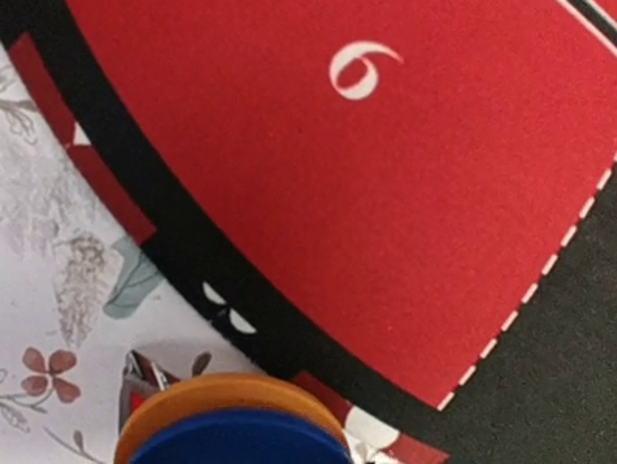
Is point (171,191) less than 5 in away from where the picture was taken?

yes

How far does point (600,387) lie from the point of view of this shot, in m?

0.121

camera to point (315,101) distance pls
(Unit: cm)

9.3

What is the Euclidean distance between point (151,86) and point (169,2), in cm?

1.6

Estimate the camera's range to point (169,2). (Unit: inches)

3.3

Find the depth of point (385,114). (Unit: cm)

9.5

